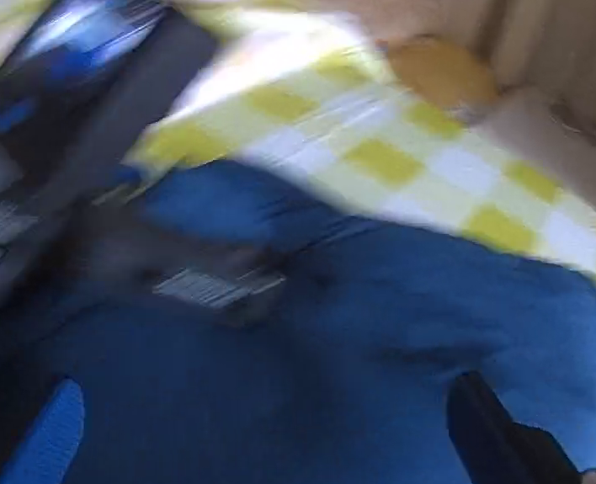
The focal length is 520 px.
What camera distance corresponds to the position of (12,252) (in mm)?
166

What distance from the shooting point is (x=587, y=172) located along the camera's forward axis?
92.2 centimetres

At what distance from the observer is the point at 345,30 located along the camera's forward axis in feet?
1.945

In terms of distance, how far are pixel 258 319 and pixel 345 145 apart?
0.276 metres

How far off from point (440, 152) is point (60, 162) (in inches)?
15.44

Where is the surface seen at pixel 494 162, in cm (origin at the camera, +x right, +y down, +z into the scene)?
(19.3, -7.7, 48.4)

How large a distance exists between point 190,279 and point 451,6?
1.166 metres

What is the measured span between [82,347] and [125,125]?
86 millimetres

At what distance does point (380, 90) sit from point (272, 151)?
18.2 centimetres

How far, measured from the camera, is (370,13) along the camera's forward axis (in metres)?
1.073

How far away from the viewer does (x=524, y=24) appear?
1.039 m

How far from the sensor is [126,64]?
158mm

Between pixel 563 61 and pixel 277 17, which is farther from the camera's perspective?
pixel 563 61

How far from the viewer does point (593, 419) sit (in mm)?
196

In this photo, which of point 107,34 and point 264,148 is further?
point 264,148

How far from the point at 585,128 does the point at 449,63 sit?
14.11 inches

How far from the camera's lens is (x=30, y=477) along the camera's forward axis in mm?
79

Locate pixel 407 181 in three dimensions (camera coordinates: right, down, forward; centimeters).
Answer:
(9.2, -5.1, 43.5)

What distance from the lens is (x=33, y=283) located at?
181 mm

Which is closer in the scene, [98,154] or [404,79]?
[98,154]

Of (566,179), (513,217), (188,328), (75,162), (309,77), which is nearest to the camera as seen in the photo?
(75,162)

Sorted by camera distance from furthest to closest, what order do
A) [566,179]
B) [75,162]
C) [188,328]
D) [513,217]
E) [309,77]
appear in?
[566,179] → [309,77] → [513,217] → [188,328] → [75,162]

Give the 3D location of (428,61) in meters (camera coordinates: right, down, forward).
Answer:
(0.308, -0.419, 1.142)
